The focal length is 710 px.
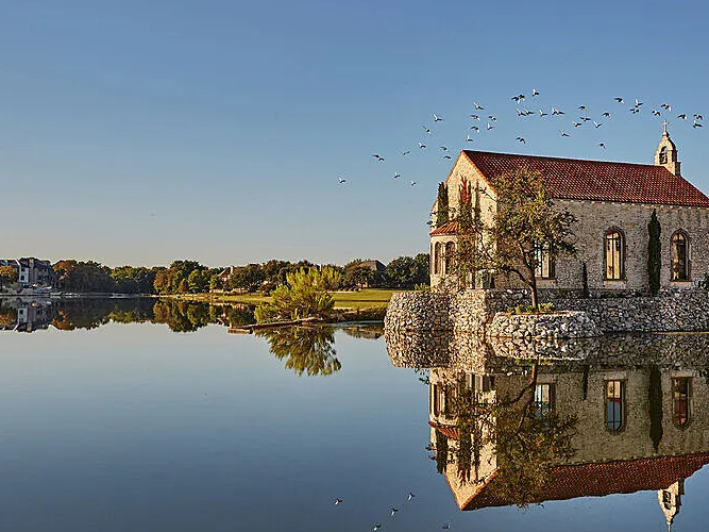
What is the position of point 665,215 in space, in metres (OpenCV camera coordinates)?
(18.57, -3.00, 41.67)

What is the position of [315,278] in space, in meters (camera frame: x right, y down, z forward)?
(-2.91, 0.92, 52.48)

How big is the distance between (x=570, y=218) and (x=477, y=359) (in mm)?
13679

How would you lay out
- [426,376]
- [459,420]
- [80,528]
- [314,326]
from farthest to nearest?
1. [314,326]
2. [426,376]
3. [459,420]
4. [80,528]

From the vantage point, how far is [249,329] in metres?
46.1

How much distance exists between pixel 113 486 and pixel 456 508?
5284mm

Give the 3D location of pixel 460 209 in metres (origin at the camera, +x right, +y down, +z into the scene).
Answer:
(5.70, -3.04, 37.70)

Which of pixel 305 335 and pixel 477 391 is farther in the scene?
pixel 305 335

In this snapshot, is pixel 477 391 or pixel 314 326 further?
pixel 314 326

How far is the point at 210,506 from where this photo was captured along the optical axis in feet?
32.5

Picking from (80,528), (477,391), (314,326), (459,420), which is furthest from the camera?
(314,326)

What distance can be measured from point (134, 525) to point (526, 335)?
25.6 metres

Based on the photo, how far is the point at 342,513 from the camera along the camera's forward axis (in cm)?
961

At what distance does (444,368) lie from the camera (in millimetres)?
24659

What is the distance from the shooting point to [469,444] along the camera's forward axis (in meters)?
13.4

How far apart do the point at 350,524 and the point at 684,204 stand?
3891 centimetres

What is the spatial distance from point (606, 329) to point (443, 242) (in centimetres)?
1034

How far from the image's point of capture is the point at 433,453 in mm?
13007

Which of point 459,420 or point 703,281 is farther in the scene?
point 703,281

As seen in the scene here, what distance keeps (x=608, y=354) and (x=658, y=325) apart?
12.9 m

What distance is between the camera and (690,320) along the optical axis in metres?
39.5

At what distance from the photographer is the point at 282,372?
24877mm

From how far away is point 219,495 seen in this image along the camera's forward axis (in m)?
10.5
